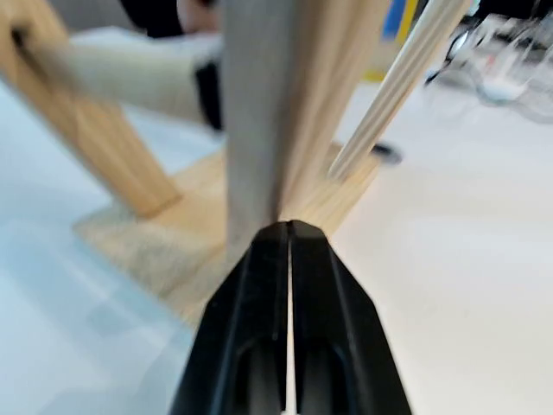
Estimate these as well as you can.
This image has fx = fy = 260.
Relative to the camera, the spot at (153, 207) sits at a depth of 20 centimeters.
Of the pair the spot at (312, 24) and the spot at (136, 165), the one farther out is the spot at (136, 165).
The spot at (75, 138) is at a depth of 15 centimeters.
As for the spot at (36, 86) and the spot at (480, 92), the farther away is the spot at (480, 92).
